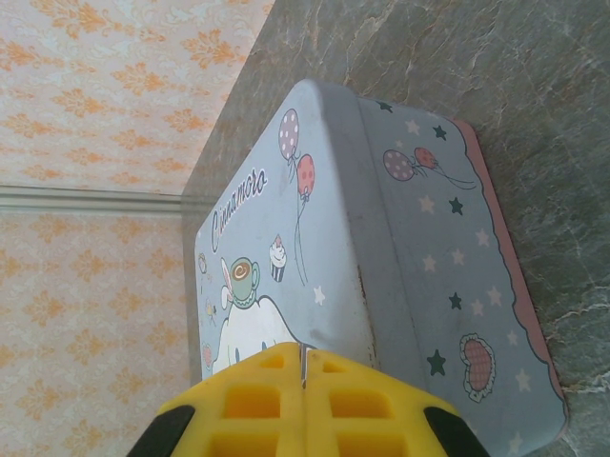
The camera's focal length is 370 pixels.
closest to lens, the surface at (335,361) or the surface at (100,380) = The surface at (335,361).
estimated depth of the surface at (585,281) = 0.11 metres.
closer to viewer the surface at (461,136) vs the surface at (41,336) = The surface at (461,136).
farther one between the surface at (524,69) and the surface at (108,111) = The surface at (108,111).
the surface at (461,136)–the surface at (335,361) distance = 0.10 metres.
3D dist the surface at (41,336) to the surface at (524,69) = 0.74 metres.
